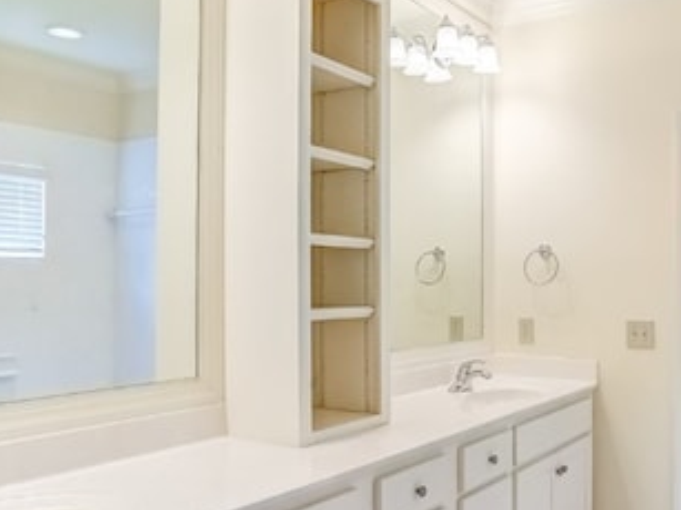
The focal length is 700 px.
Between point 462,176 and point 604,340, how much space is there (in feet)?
3.16

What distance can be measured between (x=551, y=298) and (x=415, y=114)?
101cm

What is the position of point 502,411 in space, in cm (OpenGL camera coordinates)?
(55, -53, -230)

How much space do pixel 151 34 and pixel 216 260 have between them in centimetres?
62

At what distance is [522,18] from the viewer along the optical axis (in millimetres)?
3167

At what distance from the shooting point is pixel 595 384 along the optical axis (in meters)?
2.87

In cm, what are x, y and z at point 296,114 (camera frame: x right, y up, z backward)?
(-11, 37, -194)

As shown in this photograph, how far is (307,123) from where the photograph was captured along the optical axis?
1.95 meters

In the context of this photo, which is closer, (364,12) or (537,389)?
(364,12)

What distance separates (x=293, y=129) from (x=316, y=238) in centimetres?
30

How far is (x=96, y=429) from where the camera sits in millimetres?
1804

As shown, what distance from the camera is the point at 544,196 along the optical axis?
308 centimetres

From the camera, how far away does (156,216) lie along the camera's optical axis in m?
2.02

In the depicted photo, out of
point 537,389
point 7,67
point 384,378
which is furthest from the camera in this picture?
point 537,389

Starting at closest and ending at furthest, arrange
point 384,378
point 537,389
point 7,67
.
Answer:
point 7,67, point 384,378, point 537,389

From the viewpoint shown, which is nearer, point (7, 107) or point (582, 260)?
point (7, 107)

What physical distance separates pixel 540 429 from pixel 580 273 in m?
0.81

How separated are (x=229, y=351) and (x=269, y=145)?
586 millimetres

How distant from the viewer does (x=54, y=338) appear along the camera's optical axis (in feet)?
5.95

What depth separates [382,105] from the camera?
2244 millimetres

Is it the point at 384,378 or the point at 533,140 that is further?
the point at 533,140

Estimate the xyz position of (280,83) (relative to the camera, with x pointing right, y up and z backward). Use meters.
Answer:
(-0.15, 0.46, -1.97)

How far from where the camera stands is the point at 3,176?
1.76m
